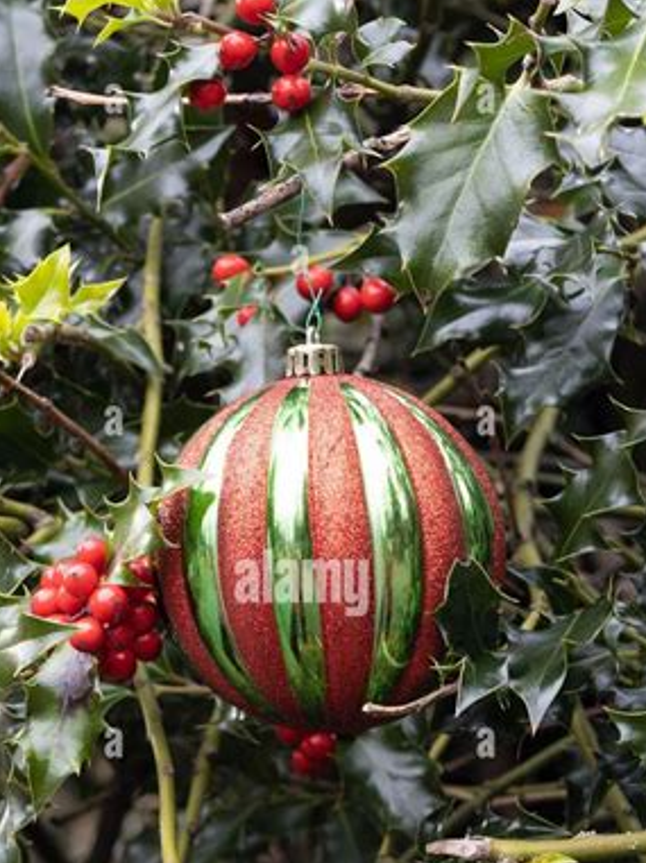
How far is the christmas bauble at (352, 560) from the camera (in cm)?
88.3
